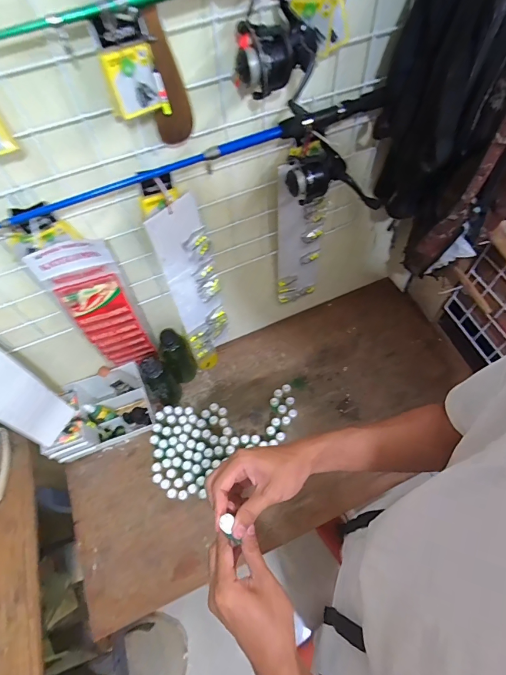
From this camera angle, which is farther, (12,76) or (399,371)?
(399,371)

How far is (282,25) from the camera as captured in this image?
1.366 feet

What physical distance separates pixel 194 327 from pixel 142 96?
0.44m

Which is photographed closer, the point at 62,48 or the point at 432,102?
the point at 62,48

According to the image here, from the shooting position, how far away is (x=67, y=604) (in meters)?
1.02

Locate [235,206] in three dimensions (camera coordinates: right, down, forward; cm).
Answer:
(-3.0, -22.7, 63.0)

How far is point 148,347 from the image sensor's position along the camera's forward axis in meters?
0.82

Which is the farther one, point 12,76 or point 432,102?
point 432,102

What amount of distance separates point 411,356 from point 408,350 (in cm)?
2.0

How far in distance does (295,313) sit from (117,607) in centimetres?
74.7

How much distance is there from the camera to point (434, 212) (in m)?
0.69

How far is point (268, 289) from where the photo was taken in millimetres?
907

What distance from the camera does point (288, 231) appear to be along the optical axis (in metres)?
0.71

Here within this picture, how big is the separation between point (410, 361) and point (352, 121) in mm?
591

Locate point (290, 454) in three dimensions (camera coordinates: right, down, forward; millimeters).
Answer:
(47, 148, 462)

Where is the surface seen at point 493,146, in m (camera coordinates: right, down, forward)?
(0.343, -0.271, 0.518)

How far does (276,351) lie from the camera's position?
95.2cm

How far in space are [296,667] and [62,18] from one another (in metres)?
0.67

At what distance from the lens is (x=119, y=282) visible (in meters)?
0.62

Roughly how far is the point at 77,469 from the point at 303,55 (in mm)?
886

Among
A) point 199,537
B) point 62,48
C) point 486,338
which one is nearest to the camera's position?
point 62,48

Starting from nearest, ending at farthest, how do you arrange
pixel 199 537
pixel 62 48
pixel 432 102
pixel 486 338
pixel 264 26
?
pixel 62 48 < pixel 264 26 < pixel 432 102 < pixel 199 537 < pixel 486 338

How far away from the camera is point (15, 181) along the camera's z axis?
452mm
